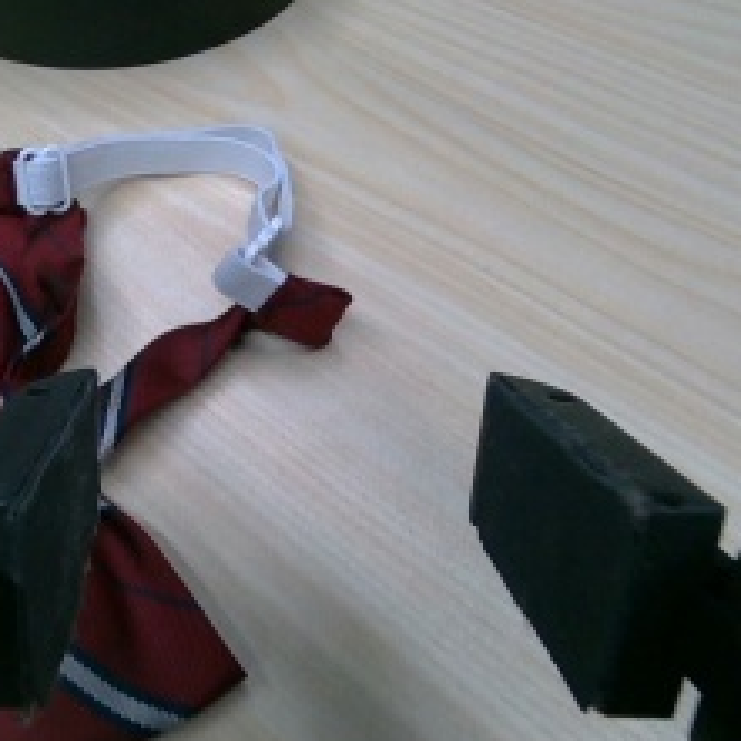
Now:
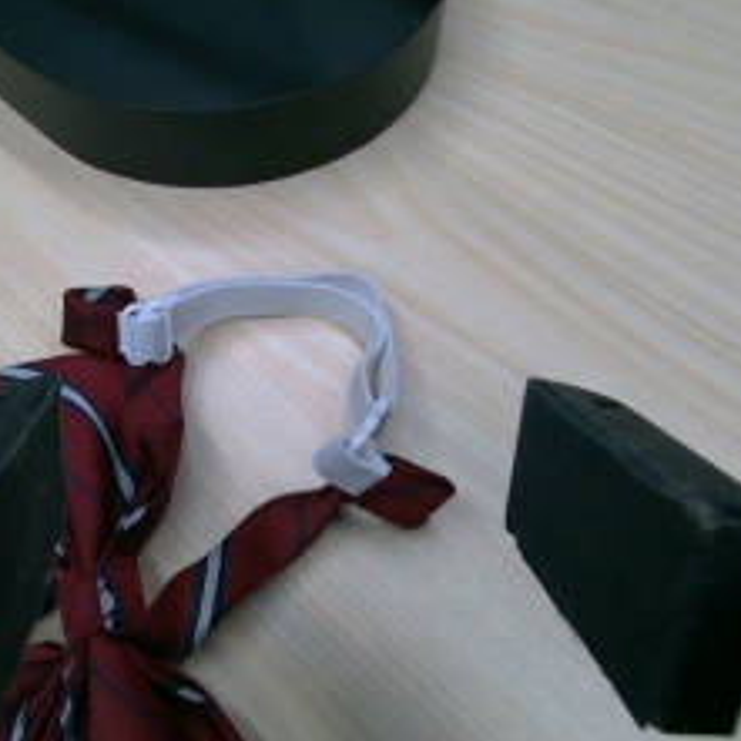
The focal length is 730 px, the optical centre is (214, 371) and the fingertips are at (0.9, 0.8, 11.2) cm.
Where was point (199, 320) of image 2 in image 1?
[98, 175]
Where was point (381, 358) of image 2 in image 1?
[278, 192]
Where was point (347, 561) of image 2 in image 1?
[251, 382]
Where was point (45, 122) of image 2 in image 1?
out of view
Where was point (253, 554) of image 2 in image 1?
[155, 376]
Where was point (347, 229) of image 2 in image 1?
[243, 99]
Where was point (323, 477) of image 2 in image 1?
[223, 297]
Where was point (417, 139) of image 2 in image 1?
[309, 19]
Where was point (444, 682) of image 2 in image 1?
[350, 480]
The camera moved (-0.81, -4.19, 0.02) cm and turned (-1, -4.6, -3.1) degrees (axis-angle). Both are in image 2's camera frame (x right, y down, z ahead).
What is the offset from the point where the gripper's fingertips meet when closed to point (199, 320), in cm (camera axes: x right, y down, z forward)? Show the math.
In image 1: (98, 175)
Lens distortion: small
Corrected for the turn = (98, 175) rotated by (1, 4.6, 3.1) degrees = (168, 159)
Shift in y = 159 − 320 = -161 px
Pixels from centre = 159 − 371 = -212 px
Depth = (focal length × move down − pixels from centre × move ahead) / shift = (730 × (-4.19) − (-212) × 0.02) / (-161) = (-3058.7 − (-4.24)) / (-161) = -3054.46 / (-161) = 19.0 cm
Right of the camera = (x − centre x) × depth / focal length = (199 − 214) × 19.0 / 730 = -0.4 cm
Down from the camera = (y − centre y) × depth / focal length = (320 − 371) × 19.0 / 730 = -1.3 cm
From the fingertips = (right, down, depth) − fingertips = (-0.4, -1.3, 19.0) − (0.9, 0.8, 11.2) = (-1.3, -2.1, 7.8) cm
Would closing now pinch that exact spot? no
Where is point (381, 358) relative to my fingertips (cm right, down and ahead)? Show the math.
In image 1: (278, 192)
Lens distortion: small
Corrected for the turn = (278, 192) rotated by (1, 4.6, 3.1) degrees = (348, 182)
Shift in y = 182 − 358 = -176 px
Pixels from centre = 182 − 371 = -189 px
Depth = (focal length × move down − pixels from centre × move ahead) / shift = (730 × (-4.19) − (-189) × 0.02) / (-176) = (-3058.7 − (-3.78)) / (-176) = -3054.92 / (-176) = 17.4 cm
Right of the camera = (x − centre x) × depth / focal length = (381 − 214) × 17.4 / 730 = 4.0 cm
Down from the camera = (y − centre y) × depth / focal length = (358 − 371) × 17.4 / 730 = -0.3 cm
From the fingertips = (right, down, depth) − fingertips = (4.0, -0.3, 17.4) − (0.9, 0.8, 11.2) = (3.1, -1.1, 6.2) cm
Would closing now pinch that exact spot? no
